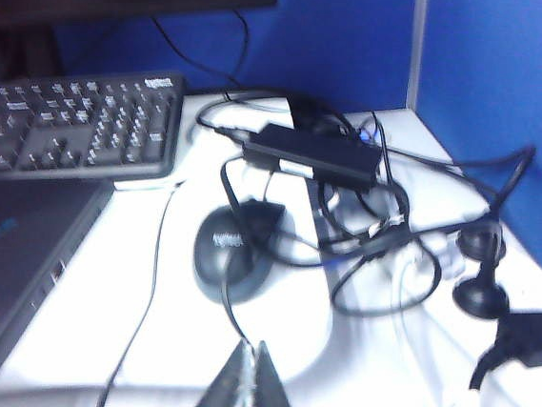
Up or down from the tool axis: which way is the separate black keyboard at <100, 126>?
Down.

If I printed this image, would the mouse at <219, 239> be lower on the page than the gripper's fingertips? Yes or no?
No.

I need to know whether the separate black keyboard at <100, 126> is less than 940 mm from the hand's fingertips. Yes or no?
Yes.

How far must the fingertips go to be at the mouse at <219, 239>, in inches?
7.9 in.

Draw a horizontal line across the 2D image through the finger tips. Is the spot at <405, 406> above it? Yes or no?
No.

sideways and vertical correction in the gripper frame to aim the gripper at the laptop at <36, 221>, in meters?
0.190 m left and 0.122 m down.

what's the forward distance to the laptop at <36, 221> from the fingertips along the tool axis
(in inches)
7.9 in.

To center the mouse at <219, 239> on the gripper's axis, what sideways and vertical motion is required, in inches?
1.7 in left and 4.2 in down.

